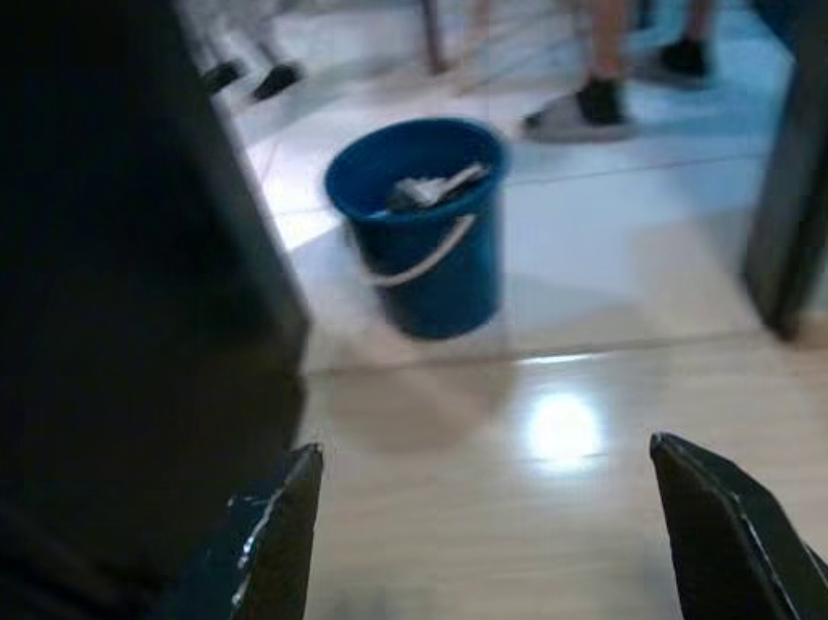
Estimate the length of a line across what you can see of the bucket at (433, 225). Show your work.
Actual size ≈ 24.1 cm
Edge pixels: (360, 262), (501, 192)
Size in pixels = √((501 - 360)² + (262 - 192)²) = 157 px
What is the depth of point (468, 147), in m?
1.089
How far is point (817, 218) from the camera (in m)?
0.874
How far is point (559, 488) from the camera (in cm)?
91.0
